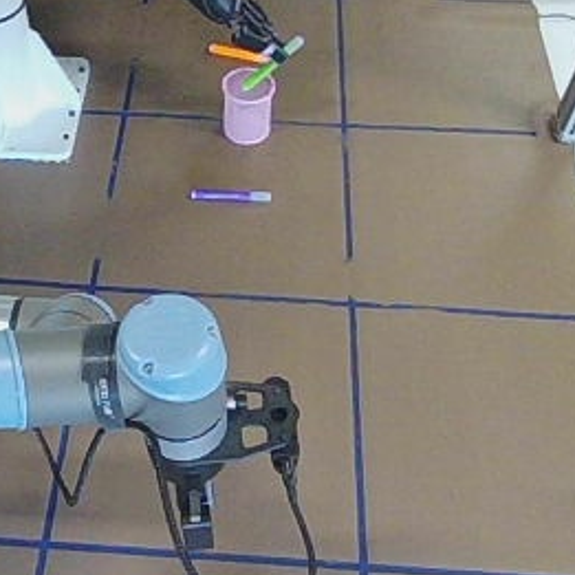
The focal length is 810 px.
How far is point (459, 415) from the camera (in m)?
1.13
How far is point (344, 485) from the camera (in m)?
1.07
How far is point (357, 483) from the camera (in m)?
1.07
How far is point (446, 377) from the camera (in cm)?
116.3
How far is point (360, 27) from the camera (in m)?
1.63
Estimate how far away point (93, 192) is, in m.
1.37
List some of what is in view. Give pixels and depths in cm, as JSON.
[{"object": "purple highlighter pen", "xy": [199, 194], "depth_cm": 135.7}]
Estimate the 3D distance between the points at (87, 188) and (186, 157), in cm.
18.2
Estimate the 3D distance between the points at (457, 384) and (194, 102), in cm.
70.7
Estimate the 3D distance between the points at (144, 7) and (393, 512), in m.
1.14
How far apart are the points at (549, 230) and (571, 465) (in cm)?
41.9
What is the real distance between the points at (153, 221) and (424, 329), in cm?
46.4
